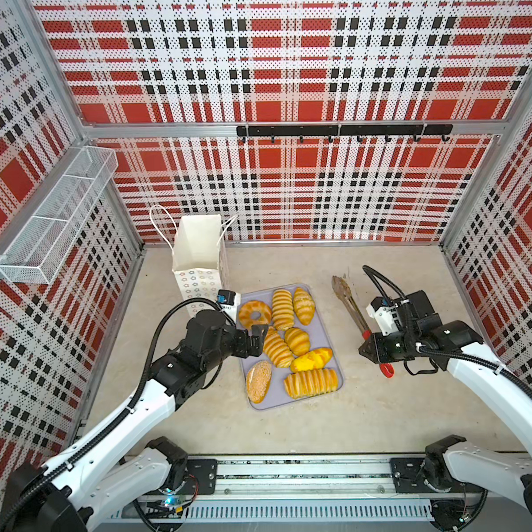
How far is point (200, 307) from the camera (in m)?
0.932
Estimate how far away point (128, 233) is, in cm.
117.9
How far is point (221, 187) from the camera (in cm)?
109.5
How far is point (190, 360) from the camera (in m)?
0.593
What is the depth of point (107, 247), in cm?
108.2
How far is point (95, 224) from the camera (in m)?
1.013
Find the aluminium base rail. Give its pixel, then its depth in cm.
(389, 490), 73.8 cm
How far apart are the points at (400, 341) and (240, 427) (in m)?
0.458
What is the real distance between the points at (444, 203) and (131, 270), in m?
1.169
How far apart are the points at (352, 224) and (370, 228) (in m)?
0.075
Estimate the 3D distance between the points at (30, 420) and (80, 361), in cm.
20.4
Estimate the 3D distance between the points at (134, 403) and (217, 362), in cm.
17.9
